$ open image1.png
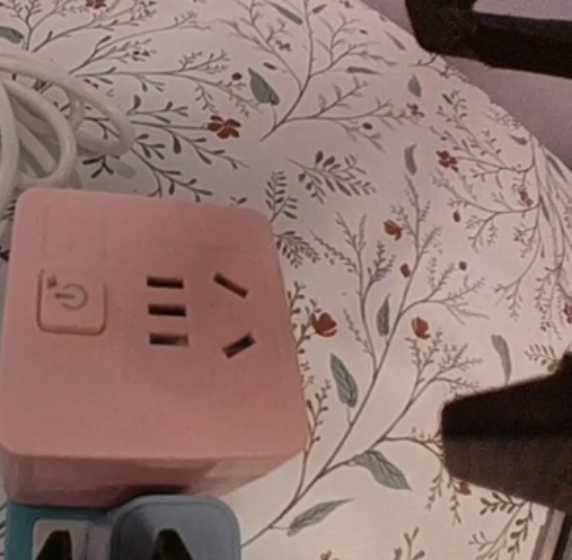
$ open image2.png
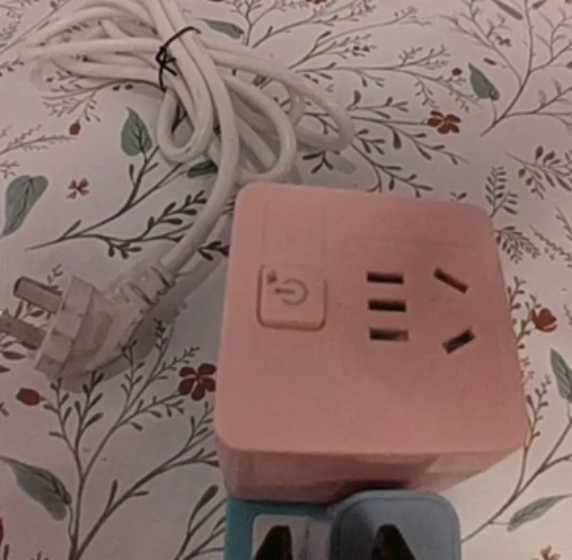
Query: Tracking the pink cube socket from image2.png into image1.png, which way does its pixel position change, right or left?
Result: left
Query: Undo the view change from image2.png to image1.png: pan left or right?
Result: left
